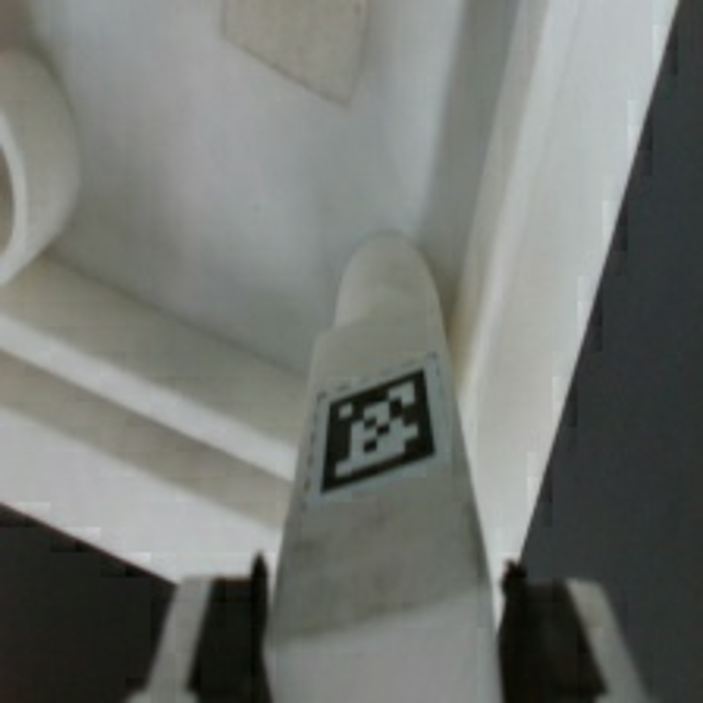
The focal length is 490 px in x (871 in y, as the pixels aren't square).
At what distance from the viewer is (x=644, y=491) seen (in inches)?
6.86

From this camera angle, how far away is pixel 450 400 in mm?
99

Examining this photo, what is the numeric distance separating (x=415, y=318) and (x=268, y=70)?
6.4cm

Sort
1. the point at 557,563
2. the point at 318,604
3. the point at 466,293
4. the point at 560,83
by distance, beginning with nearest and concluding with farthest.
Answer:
the point at 318,604 → the point at 560,83 → the point at 466,293 → the point at 557,563

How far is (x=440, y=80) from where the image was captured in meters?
0.14

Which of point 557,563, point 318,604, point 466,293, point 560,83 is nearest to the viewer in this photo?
point 318,604

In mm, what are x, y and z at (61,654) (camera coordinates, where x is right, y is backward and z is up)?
(-123, -207, -72)

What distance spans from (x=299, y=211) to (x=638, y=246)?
0.346ft

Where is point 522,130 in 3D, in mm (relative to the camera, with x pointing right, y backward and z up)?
(40, -120, 29)

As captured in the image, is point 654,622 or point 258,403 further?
point 654,622

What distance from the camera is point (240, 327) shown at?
0.17 m

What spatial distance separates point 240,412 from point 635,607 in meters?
0.15

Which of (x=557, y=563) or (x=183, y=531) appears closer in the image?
(x=183, y=531)

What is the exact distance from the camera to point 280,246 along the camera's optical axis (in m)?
0.16

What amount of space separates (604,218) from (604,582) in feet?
0.31

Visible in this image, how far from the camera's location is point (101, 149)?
154mm

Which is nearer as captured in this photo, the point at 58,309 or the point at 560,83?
the point at 560,83

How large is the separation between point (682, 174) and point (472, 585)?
12.2cm

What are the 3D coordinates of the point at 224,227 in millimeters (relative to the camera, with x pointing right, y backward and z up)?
(-42, -159, 21)

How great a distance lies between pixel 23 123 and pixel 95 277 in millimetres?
37

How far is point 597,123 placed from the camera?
0.390 ft

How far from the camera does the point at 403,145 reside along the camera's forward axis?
150 millimetres

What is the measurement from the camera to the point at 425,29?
142 millimetres
